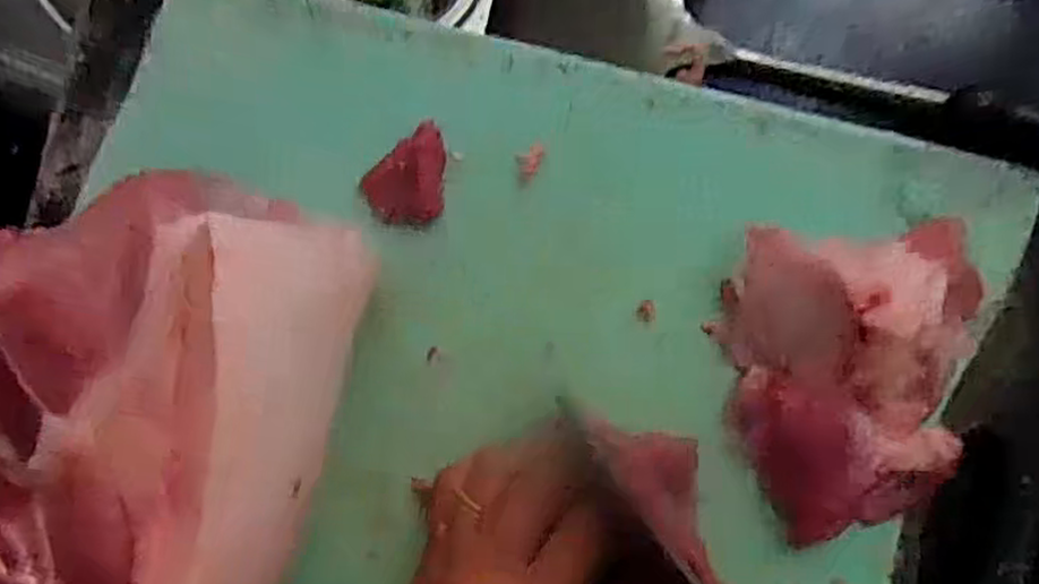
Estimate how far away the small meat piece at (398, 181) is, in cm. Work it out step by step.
Edges: (423, 120), (423, 228)
Physical size ≈ 4.4 cm
Size in the image = 228 - 120 = 108 px
Focal length ≈ 820 px
Depth = focal length × physical size / size in the image = 820 × 4.4 / 108 = 33.4 cm
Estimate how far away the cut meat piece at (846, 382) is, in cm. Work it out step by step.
Edges: (792, 232), (792, 547)
Physical size ≈ 12.2 cm
Size in the image = 547 - 232 = 315 px
Depth = focal length × physical size / size in the image = 820 × 12.2 / 315 = 31.8 cm
